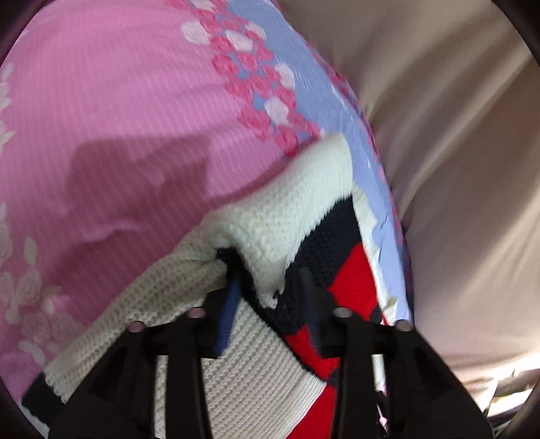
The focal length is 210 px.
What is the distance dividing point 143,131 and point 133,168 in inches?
1.08

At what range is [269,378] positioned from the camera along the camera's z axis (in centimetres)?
15.1

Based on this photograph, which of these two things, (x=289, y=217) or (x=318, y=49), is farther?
(x=318, y=49)

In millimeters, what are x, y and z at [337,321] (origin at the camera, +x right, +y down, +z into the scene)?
(27, 39, 73)

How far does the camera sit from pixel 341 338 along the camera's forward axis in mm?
68

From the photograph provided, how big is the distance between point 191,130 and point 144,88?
5.3cm

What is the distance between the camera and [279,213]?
0.414ft

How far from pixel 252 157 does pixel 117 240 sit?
11.8 centimetres

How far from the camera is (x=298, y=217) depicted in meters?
0.142

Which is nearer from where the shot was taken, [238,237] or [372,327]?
[372,327]

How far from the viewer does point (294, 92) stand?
220 millimetres

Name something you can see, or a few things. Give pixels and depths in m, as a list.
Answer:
- ribbed pink bedspread (111, 111): 0.092 m

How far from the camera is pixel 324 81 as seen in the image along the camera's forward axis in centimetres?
28.7

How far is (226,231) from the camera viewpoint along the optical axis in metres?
0.107

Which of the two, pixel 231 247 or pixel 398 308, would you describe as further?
pixel 398 308

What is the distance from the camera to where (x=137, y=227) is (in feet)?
0.335

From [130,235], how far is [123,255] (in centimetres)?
1.2

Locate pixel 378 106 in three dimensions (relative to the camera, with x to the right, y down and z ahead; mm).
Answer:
(258, -277, 385)
